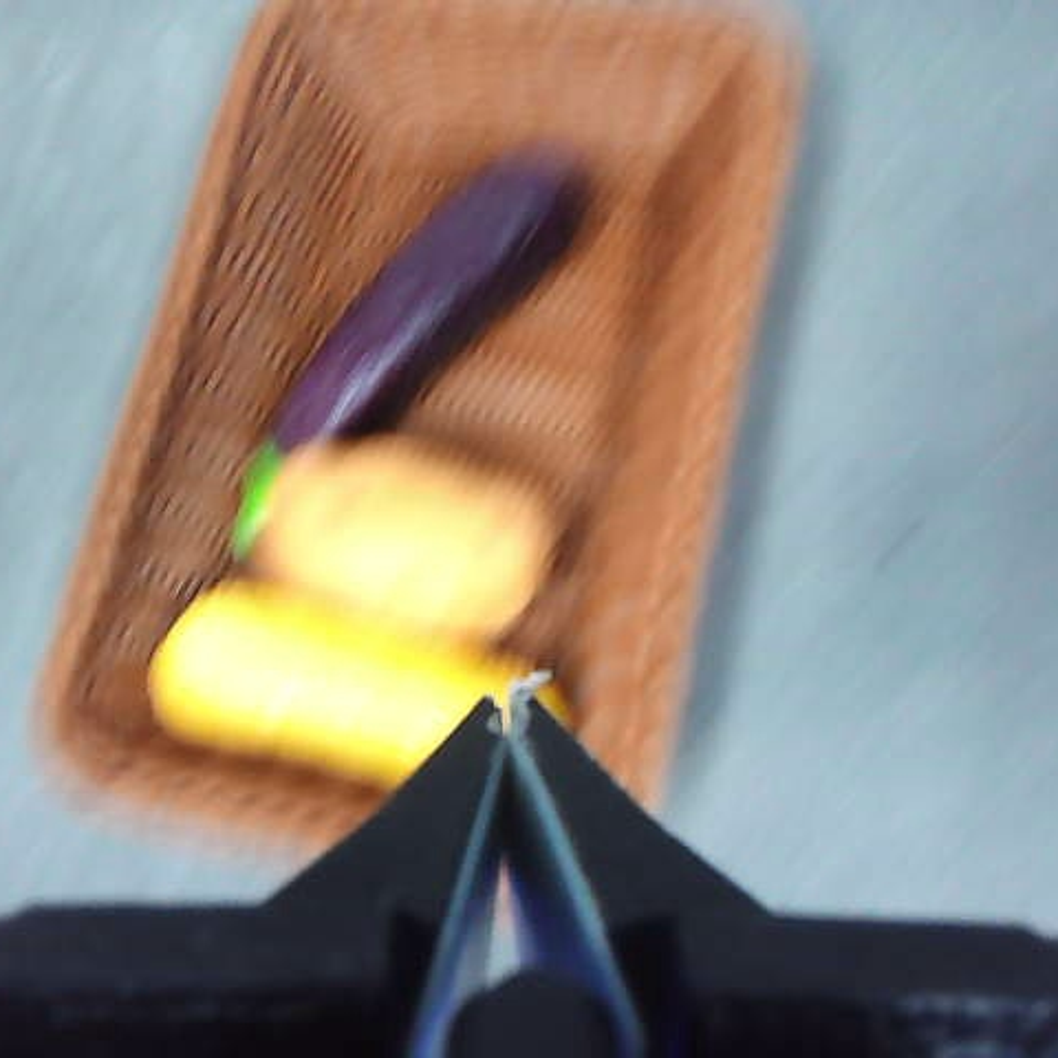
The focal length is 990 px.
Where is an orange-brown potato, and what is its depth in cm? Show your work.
Location: (404, 538)
Endpoints: (272, 483), (537, 588)
Span in pixels = sqrt((537 - 272)^2 + (588 - 483)^2) = 285 px
True span ≈ 9.0 cm
Distance = focal length * true span / span in pixels = 990 * 9.0 / 285 = 31.3 cm
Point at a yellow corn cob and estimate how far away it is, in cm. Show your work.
Location: (316, 684)
Endpoints: (314, 770), (350, 615)
Span in pixels = sqrt((350 - 314)^2 + (770 - 615)^2) = 159 px
True span ≈ 5.1 cm
Distance = focal length * true span / span in pixels = 990 * 5.1 / 159 = 31.8 cm
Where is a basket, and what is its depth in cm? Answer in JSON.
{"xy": [679, 263], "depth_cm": 37.0}
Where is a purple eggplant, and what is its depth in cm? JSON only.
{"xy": [426, 300], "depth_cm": 33.9}
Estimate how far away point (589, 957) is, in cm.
7.8
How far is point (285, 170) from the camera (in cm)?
35.7
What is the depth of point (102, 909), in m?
0.057
